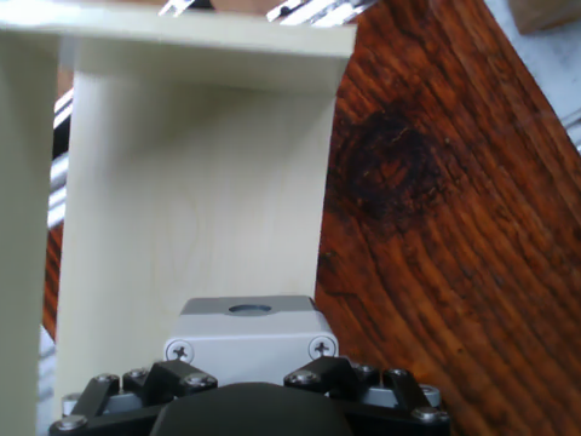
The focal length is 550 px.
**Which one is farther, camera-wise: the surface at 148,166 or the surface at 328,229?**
surface at 328,229

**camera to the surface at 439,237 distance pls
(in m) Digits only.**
0.607

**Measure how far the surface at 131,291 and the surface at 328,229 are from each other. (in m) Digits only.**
0.297

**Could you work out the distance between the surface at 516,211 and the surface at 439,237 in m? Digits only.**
0.084

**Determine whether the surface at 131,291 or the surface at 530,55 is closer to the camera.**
surface at 131,291

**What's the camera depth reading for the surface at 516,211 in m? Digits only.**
0.602

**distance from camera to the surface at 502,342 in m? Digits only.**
0.614

